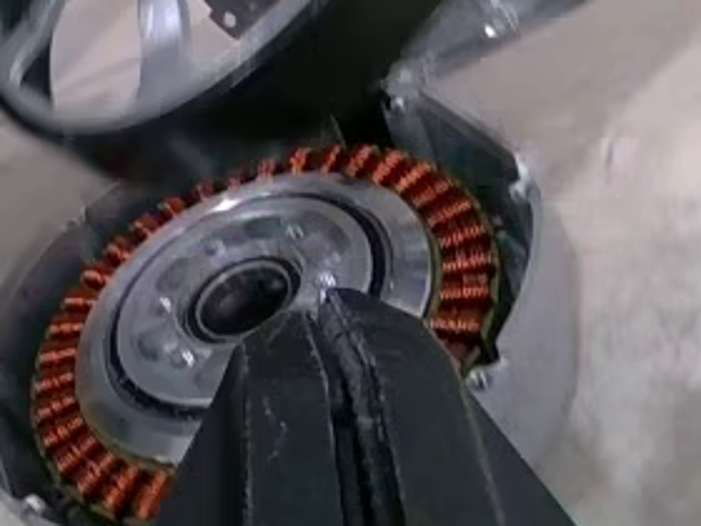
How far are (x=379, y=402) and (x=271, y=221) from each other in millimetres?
88

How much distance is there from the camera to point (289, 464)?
68 mm

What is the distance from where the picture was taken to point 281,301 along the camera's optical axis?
0.492ft

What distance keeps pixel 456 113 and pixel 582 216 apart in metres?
0.032

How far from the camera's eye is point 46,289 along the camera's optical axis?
168mm

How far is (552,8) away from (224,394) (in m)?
0.095

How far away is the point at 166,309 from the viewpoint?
15.4 centimetres

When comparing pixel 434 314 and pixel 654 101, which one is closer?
pixel 434 314

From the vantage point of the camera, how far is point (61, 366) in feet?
0.496

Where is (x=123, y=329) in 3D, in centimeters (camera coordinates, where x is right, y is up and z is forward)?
(-3.6, -1.0, 15.3)

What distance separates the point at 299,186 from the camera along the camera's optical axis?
0.160 meters

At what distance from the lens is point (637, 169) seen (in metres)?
0.179

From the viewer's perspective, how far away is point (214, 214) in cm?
16.3

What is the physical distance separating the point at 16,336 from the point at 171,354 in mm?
33

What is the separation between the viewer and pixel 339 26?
0.359 ft

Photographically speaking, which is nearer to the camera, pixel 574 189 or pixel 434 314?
pixel 434 314

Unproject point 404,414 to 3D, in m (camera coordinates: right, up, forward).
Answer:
(0.004, -0.011, 0.072)

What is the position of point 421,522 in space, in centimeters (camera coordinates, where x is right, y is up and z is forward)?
(0.4, -1.7, 6.4)

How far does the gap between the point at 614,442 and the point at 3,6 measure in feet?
0.346

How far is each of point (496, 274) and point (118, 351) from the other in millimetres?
58
